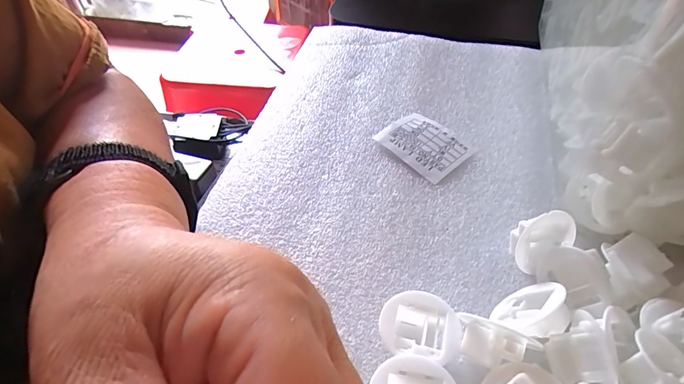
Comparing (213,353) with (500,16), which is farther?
(500,16)

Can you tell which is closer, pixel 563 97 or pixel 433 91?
pixel 563 97

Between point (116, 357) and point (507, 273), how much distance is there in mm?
173

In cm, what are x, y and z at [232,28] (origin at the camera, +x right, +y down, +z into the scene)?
(-46.2, -69.2, 173.9)

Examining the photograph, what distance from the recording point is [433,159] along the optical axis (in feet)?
0.83

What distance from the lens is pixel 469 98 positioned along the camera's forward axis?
0.30m

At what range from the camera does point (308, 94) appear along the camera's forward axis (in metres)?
0.30

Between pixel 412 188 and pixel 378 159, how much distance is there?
0.03 meters

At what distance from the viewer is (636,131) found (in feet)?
0.55

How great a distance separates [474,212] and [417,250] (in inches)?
1.65

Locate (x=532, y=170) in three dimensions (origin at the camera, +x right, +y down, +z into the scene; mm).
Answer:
(115, -13, 248)

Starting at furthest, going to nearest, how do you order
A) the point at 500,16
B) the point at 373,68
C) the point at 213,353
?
the point at 500,16
the point at 373,68
the point at 213,353

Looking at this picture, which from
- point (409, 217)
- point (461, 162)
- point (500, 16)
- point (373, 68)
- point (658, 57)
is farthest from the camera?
point (500, 16)

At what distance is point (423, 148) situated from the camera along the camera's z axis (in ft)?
0.84

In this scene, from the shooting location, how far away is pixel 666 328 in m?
0.16

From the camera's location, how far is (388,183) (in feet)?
0.80

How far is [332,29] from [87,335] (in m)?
0.33

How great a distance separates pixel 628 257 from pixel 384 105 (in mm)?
171

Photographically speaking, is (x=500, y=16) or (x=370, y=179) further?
(x=500, y=16)

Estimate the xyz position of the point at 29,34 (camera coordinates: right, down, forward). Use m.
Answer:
(-0.156, -0.079, 0.205)

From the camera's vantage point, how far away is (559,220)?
0.19 m

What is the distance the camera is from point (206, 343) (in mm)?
83
